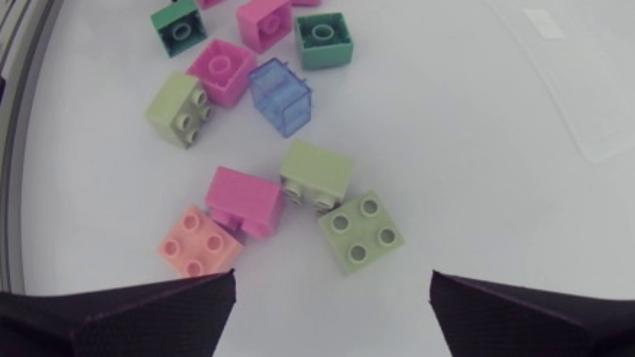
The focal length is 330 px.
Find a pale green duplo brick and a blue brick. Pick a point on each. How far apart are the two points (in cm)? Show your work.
Pale green duplo brick: pixel (358, 226), depth ~ 15.5 cm
Blue brick: pixel (281, 91), depth ~ 16.0 cm
Difference in the image plane ~ 7.7 cm
Depth difference = 16.0 - 15.5 = 0.5 cm
Total distance = sqrt(difference in the image plane**2 + depth difference**2) = sqrt(7.7**2 + 0.5**2) = 7.7 cm
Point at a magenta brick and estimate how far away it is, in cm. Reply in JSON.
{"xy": [265, 15], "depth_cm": 17.5}
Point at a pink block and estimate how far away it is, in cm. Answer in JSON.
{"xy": [223, 65], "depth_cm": 17.8}
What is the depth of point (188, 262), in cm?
14.1
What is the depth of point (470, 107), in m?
0.202
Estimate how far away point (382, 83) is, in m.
0.201
